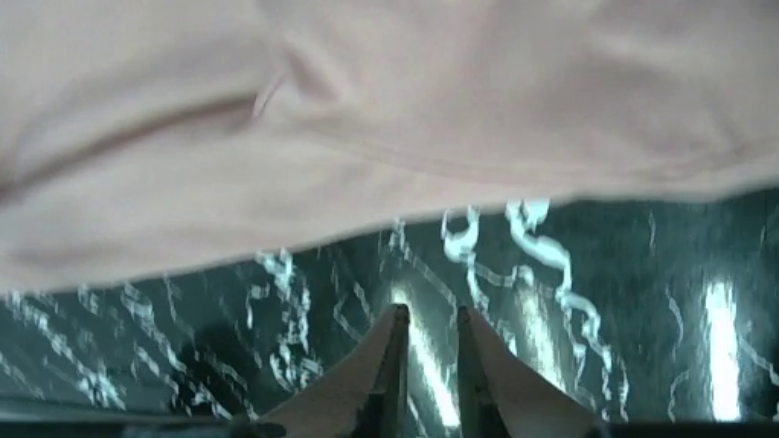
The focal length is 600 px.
Measured at the fingertips, my distance to the pink cloth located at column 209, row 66 is 19.4 cm.
